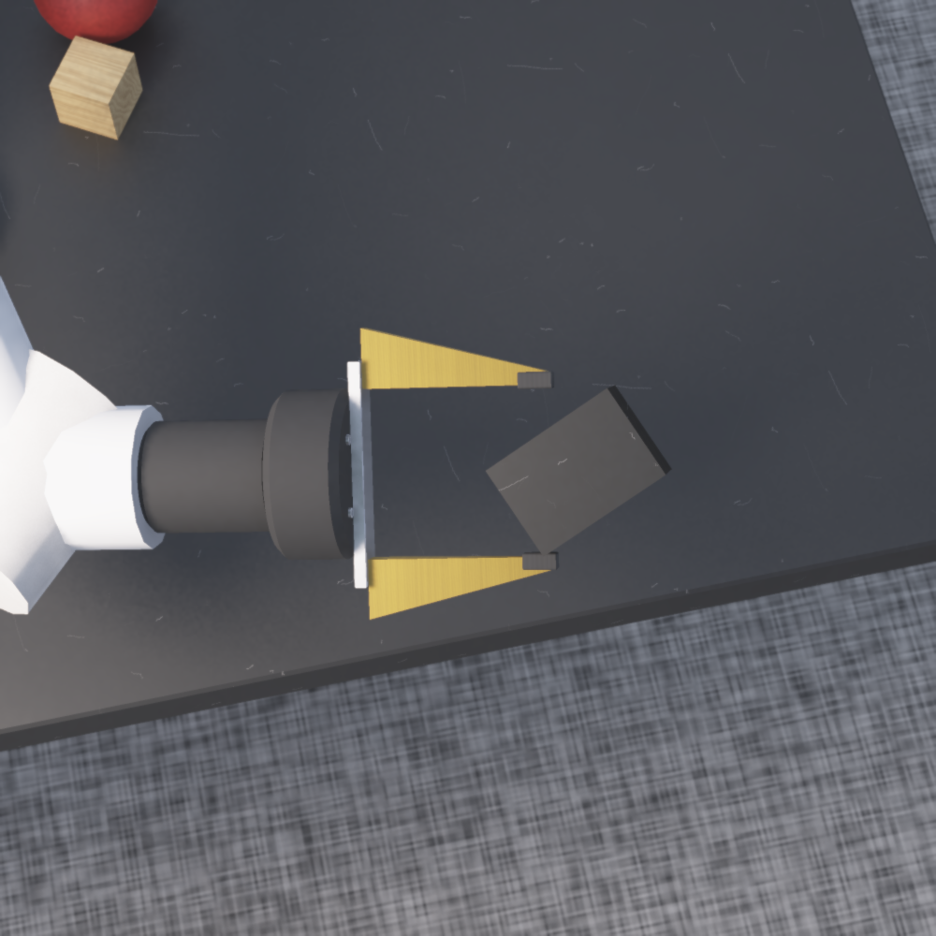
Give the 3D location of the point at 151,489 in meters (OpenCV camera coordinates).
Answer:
(-0.148, 0.010, 1.094)

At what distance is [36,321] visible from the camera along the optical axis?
135.0cm

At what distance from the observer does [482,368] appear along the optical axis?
108.7 cm

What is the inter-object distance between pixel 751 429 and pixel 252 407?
0.281m

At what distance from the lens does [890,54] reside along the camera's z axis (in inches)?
96.11

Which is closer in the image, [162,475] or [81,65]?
[162,475]

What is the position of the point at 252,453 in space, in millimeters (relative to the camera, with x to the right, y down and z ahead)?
(-100, -7, 1087)

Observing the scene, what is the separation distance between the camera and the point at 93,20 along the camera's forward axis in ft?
4.544

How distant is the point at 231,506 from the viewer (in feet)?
3.579

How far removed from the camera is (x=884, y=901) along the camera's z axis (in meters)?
2.056

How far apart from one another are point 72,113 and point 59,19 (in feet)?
0.184

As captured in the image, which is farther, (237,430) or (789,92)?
(789,92)

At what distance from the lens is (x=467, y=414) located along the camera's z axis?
1322 millimetres

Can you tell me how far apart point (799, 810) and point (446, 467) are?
897mm

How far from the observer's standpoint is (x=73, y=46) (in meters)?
1.387

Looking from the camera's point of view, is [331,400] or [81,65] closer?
[331,400]

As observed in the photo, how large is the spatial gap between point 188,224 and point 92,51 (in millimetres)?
118

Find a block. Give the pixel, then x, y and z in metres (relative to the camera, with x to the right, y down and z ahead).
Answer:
(578, 470), at (0.051, 0.001, 1.069)
